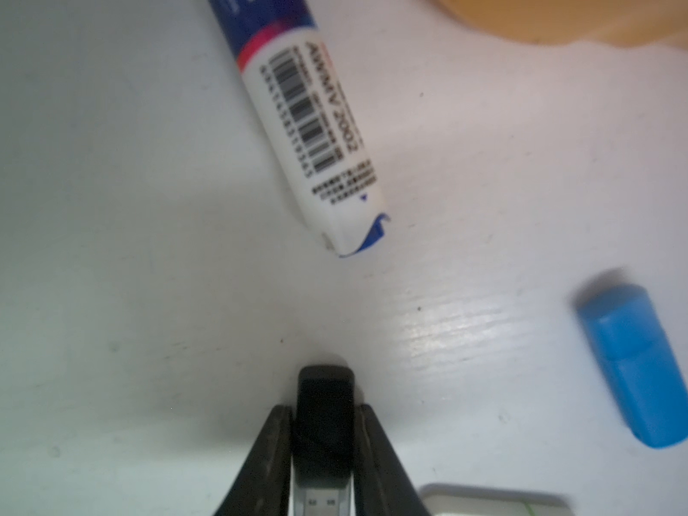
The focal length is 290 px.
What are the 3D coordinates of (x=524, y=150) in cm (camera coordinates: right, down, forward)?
(4.6, -2.6, 7.6)

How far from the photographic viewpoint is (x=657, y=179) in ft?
0.264

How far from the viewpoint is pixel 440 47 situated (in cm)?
7.0

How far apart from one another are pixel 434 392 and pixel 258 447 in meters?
0.056

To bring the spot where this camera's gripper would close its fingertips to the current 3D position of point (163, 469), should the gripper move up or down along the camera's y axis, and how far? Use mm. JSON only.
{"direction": "down", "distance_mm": 20}

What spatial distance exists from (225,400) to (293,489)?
34 mm

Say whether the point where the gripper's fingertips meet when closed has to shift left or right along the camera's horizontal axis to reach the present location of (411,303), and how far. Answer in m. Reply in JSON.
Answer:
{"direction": "right", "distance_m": 0.026}

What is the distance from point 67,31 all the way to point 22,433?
0.384 ft

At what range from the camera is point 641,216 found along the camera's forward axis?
0.083 metres

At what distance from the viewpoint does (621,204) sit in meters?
0.082

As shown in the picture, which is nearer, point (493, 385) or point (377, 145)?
point (377, 145)

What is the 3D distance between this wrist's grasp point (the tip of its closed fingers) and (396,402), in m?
0.024

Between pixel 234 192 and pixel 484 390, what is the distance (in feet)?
0.311

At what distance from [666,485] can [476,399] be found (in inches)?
3.00

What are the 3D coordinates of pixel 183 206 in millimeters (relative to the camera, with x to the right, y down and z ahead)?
(-44, -13, 76)

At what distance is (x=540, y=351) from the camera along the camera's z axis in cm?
9.2

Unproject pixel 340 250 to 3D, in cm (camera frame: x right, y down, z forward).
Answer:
(-0.1, -0.2, 6.5)

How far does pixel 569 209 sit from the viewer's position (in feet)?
0.266

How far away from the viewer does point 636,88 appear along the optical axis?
0.074 m

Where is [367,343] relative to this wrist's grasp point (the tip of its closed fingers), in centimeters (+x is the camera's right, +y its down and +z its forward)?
(1.3, -2.5, -0.5)

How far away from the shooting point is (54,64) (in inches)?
2.56

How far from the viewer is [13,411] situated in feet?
0.289

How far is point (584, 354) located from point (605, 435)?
3.1 cm
